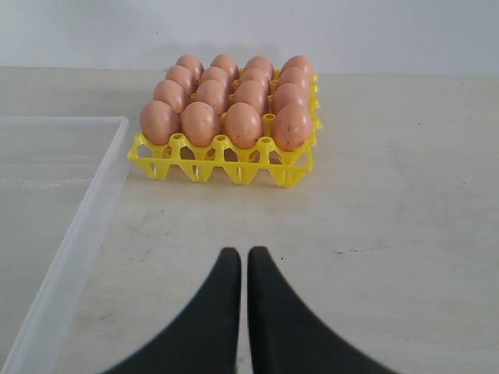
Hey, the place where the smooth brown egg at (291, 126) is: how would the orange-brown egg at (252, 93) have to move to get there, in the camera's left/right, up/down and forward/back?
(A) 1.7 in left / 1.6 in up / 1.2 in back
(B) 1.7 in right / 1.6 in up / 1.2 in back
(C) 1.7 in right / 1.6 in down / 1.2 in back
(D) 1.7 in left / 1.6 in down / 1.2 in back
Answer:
(C) 1.7 in right / 1.6 in down / 1.2 in back
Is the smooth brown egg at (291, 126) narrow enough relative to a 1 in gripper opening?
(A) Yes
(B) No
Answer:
(B) No
